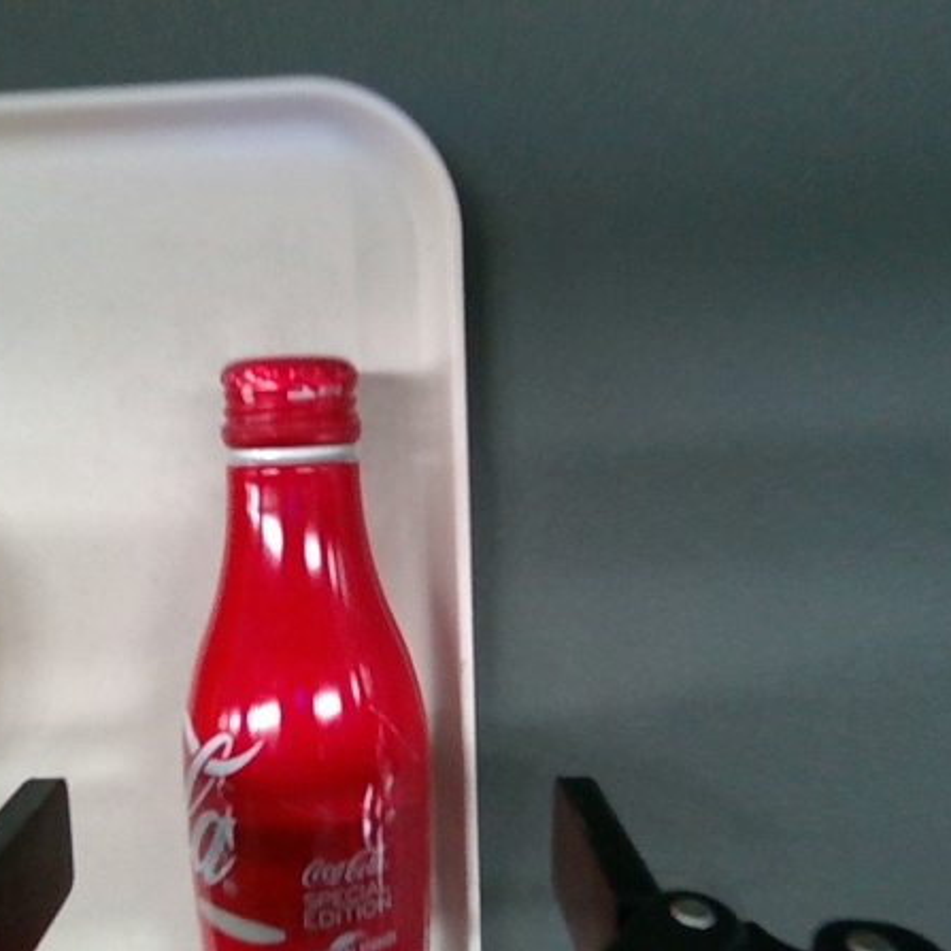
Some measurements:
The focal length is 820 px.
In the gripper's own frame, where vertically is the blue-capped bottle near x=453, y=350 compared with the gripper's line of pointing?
This image doesn't seem to have a blue-capped bottle in it.
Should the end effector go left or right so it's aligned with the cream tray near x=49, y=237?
Left.
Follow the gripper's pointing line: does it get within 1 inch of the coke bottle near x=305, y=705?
Yep.
